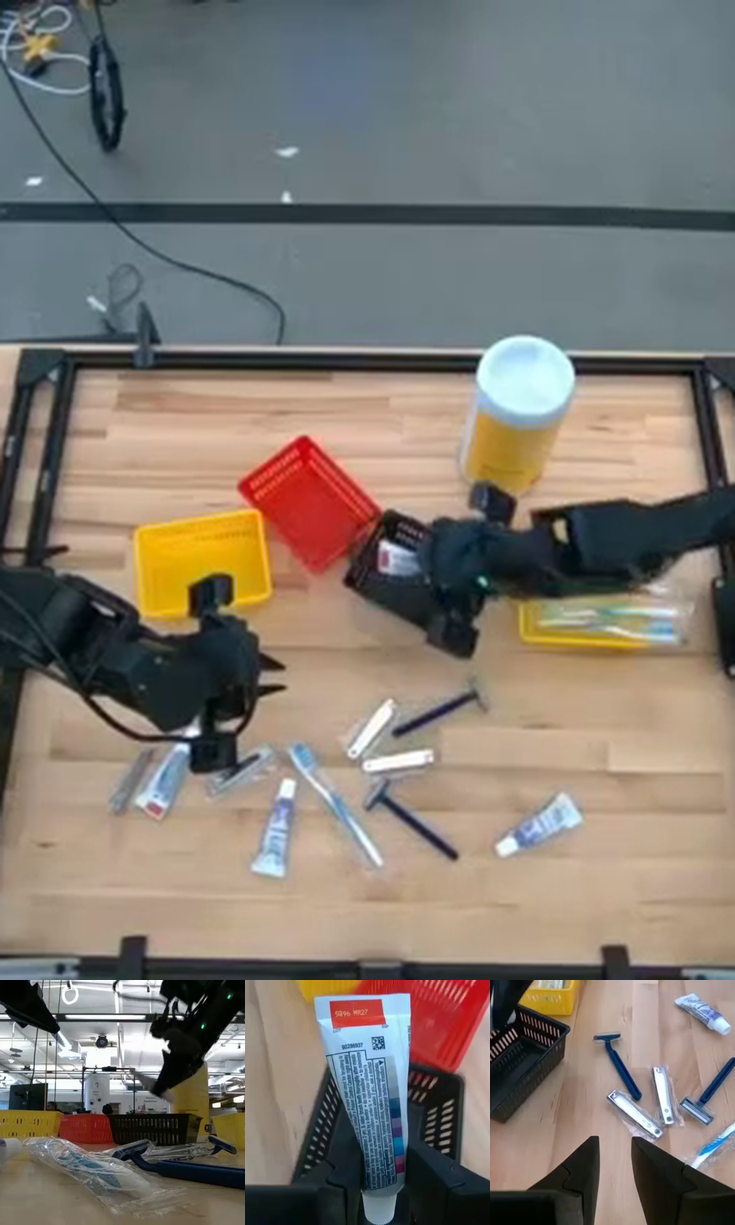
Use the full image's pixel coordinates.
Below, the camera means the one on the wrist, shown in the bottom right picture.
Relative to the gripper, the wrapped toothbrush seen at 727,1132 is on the right.
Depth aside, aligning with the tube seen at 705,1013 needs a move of 15.2 cm right and 7.4 cm up.
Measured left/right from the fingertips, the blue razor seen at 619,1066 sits 2.2 cm right.
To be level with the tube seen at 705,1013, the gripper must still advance 26.9 cm.
